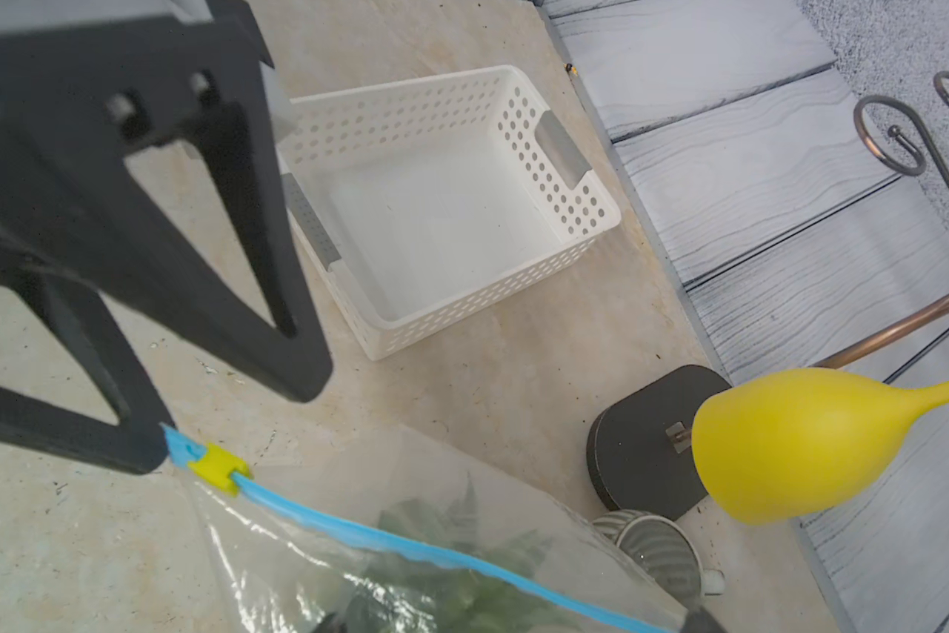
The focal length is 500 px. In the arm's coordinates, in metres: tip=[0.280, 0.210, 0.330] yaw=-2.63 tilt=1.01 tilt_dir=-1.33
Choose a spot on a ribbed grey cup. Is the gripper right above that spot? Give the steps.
Ribbed grey cup: pixel (657, 549)
Where the gripper would land: (348, 619)
Offset right in the picture ≈ 0.214 m
Offset up in the picture ≈ 0.048 m
Picture right, in the arm's axes = (cos(yaw), sin(yaw)) = (cos(-2.63), sin(-2.63)) = (-0.872, -0.490)
Picture up, in the arm's axes = (-sin(yaw), cos(yaw)) = (0.490, -0.872)
Move = offset right * picture right + offset up * picture up = 0.214 * (-0.872, -0.490) + 0.048 * (0.490, -0.872) = (-0.163, -0.147) m
Target = tip + move = (0.280, 0.210) + (-0.163, -0.147) = (0.117, 0.063) m
Length of the move = sqrt((-0.163)^2 + (-0.147)^2) = 0.219 m
Lined up (within 0.02 m)? 0.219 >= 0.02, so no
